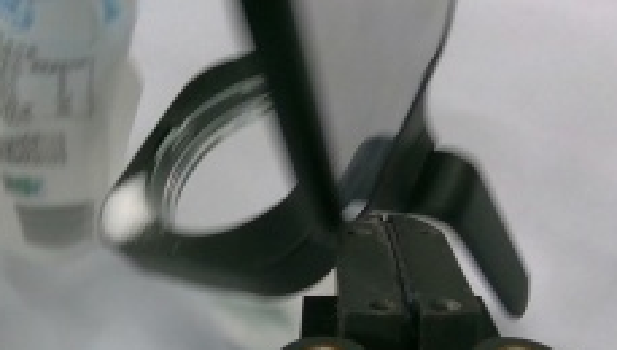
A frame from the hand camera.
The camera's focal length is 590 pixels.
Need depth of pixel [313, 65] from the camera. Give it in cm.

approx. 8.1 centimeters

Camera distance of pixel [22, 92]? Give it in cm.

approx. 14.4 centimeters

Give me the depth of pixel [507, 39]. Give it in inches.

approx. 10.8 inches

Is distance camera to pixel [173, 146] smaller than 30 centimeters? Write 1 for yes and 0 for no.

1

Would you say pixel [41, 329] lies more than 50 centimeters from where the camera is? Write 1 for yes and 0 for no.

0

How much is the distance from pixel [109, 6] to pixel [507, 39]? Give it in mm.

approx. 195 millimeters

